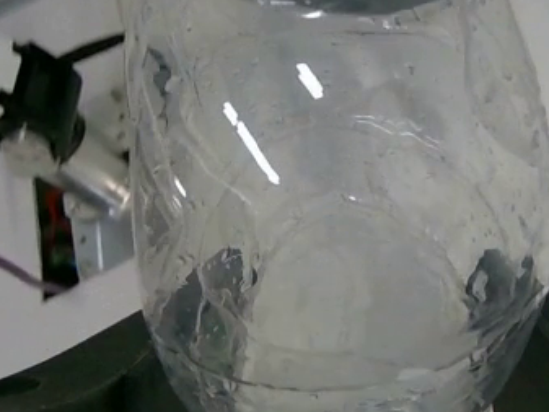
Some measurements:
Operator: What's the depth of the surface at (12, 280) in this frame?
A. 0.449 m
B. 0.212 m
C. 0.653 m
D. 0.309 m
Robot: C
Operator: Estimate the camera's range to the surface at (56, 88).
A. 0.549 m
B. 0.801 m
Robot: A
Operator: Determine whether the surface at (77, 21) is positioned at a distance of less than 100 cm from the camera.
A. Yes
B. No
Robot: A
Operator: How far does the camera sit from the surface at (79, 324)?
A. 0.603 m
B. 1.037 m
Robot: A
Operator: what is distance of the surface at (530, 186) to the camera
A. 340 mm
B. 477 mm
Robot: B
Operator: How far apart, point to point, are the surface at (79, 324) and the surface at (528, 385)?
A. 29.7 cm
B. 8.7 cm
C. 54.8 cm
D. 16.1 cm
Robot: C
